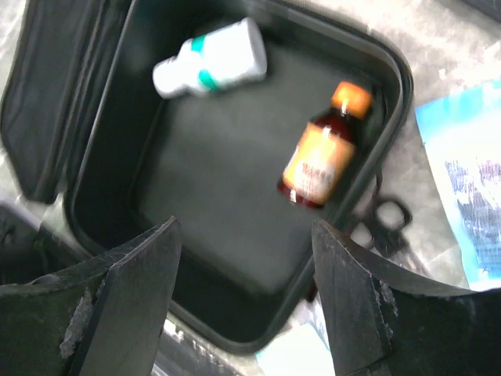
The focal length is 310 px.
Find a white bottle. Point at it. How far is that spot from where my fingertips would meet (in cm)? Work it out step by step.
Where the fingertips would meet: pixel (245, 224), depth ≈ 14.9 cm
White bottle: pixel (225, 58), depth ≈ 25.5 cm
Forward = object depth - fingertip depth = 25.5 - 14.9 = 10.6 cm
Right of the fingertips ≈ -2.1 cm
Down from the fingertips ≈ -12.5 cm
Total distance = √(forward² + right² + down²) = √(10.6² + (-2.1)² + (-12.5)²) = 16.5 cm
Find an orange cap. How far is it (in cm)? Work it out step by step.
Pixel: (350, 97)
Edge pixels: (335, 91), (368, 107)
Apparent size = √((368 - 335)² + (107 - 91)²) = 37 px
Physical size ≈ 3.0 cm
Depth = focal length × physical size / apparent size = 310 × 3.0 / 37 = 25.1 cm
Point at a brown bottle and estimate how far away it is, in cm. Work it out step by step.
Pixel: (324, 152)
Edge pixels: (298, 203), (357, 86)
Apparent size = √((357 - 298)² + (203 - 86)²) = 131 px
Physical size ≈ 10.1 cm
Depth = focal length × physical size / apparent size = 310 × 10.1 / 131 = 23.9 cm
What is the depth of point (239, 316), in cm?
28.1
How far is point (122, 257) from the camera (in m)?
0.094
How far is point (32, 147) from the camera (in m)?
0.301
